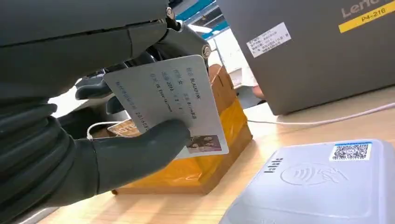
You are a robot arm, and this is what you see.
Looking at this photo, what's the depth of point (218, 97) (centimeters)?
Answer:
approx. 28.0 centimetres
How far into the scene is point (219, 70), counting from the camera (centimeters)?
Answer:
approx. 30.7 centimetres
Depth of point (125, 190) from the viewer (centimeters)?
Answer:
approx. 32.1 centimetres
How far are point (218, 97) and point (125, 190) from each other (centimeters)?
Answer:
approx. 20.9 centimetres
